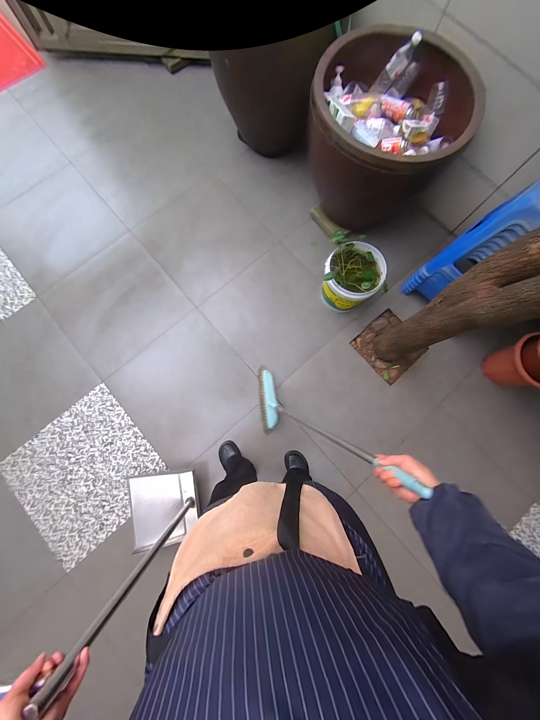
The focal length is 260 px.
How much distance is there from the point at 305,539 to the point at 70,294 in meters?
1.57

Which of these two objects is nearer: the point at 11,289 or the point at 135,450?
the point at 135,450

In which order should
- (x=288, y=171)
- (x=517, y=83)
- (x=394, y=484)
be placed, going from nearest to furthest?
1. (x=394, y=484)
2. (x=517, y=83)
3. (x=288, y=171)

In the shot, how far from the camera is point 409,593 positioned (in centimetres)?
103.5

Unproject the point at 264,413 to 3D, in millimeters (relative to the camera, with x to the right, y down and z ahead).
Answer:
(-25, 251, 1219)

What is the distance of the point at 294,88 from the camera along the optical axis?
1.22 metres

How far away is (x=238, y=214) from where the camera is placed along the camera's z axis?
146.4cm

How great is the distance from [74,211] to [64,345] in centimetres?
77.1

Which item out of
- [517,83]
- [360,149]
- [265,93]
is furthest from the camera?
[265,93]

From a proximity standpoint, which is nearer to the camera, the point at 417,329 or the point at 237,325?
the point at 417,329

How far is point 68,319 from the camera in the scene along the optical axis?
4.239ft

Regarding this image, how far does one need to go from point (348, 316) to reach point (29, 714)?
141.8 cm

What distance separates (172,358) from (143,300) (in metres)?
0.34

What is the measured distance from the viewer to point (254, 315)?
1.32 metres

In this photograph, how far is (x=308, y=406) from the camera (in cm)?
123.1

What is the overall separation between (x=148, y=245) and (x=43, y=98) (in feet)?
3.91

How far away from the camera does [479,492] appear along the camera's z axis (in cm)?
120.2

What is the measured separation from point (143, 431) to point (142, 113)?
184.5 centimetres

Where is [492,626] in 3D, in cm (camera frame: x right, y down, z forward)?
(25.8, 30.9, 30.0)

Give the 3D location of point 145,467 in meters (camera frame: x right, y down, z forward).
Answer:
(-0.574, 0.496, 1.193)

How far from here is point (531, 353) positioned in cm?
103.6

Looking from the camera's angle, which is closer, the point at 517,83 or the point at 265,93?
the point at 517,83

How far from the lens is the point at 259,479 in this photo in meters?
1.18
